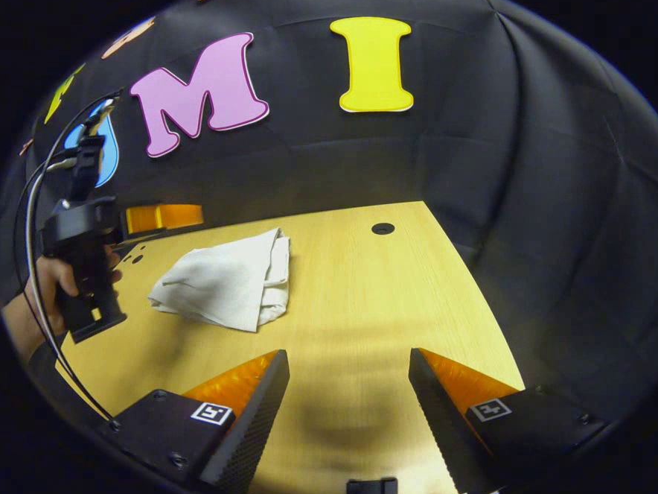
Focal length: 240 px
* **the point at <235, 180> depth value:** 0.579m
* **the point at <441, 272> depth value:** 0.406m
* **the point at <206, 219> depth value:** 0.680m
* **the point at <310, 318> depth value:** 0.372m
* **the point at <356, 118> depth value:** 0.462m
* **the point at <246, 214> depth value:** 0.678m
